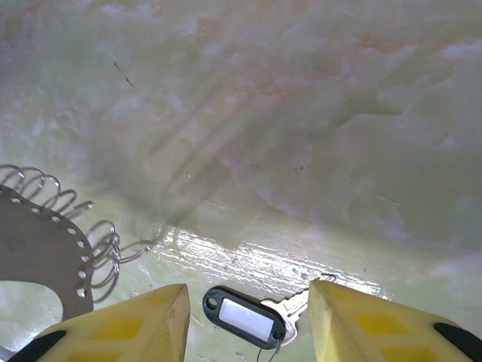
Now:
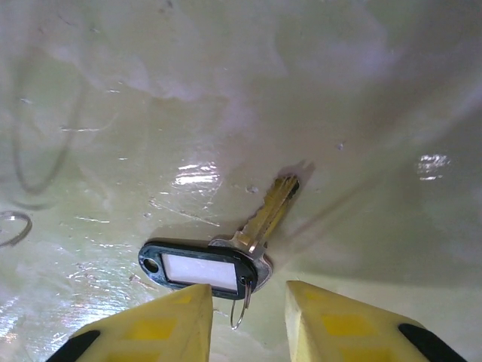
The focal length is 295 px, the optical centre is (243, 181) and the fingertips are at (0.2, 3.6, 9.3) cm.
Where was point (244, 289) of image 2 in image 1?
[275, 342]
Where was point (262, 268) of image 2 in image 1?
[290, 331]
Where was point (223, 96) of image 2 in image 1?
[309, 220]
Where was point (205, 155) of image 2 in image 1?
[284, 246]
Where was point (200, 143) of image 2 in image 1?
[285, 239]
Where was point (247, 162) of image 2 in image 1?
[308, 259]
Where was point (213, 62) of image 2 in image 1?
[312, 202]
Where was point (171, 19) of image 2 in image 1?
[299, 175]
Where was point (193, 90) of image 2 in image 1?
[294, 211]
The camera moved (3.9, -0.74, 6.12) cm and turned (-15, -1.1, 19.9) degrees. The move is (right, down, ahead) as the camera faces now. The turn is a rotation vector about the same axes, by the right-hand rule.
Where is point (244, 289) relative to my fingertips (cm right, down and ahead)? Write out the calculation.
Match in image 1: (275, 342)
Lens distortion: small
With the camera's turn undone = (275, 342) rotated by (15, 1.1, -19.9) degrees = (313, 235)
Shift in x = 313 - 244 = 69 px
Pixels from centre = 313 - 243 = 70 px
Depth = (focal length * move right - pixels from centre * move ahead) / shift = (295 * 3.9 - 70 * 6.12) / 69 = (1150.5 - 428.4) / 69 = 722.1 / 69 = 10.5 cm
Right of the camera = (x - centre x) * depth / focal length = (244 - 243) * 10.5 / 295 = 0.0 cm
Down from the camera = (y - centre y) * depth / focal length = (289 - 181) * 10.5 / 295 = 3.8 cm
Offset = (right, down, depth) - fingertips = (0.0, 3.8, 10.5) - (0.2, 3.6, 9.3) = (-0.2, 0.2, 1.2) cm
Would closing now pinch that exact spot? maybe
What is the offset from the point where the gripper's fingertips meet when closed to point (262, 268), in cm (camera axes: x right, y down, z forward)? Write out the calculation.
Match in image 1: (290, 331)
Lens distortion: small
With the camera's turn undone = (290, 331) rotated by (15, 1.1, -19.9) degrees = (324, 222)
Shift in x = 324 - 262 = 62 px
Pixels from centre = 324 - 243 = 81 px
Depth = (focal length * move right - pixels from centre * move ahead) / shift = (295 * 3.9 - 81 * 6.12) / 62 = (1150.5 - 495.72) / 62 = 654.78 / 62 = 10.6 cm
Right of the camera = (x - centre x) * depth / focal length = (262 - 243) * 10.6 / 295 = 0.7 cm
Down from the camera = (y - centre y) * depth / focal length = (268 - 181) * 10.6 / 295 = 3.1 cm
Offset = (right, down, depth) - fingertips = (0.7, 3.1, 10.6) - (0.2, 3.6, 9.3) = (0.5, -0.5, 1.3) cm
Would closing now pinch that exact spot? maybe
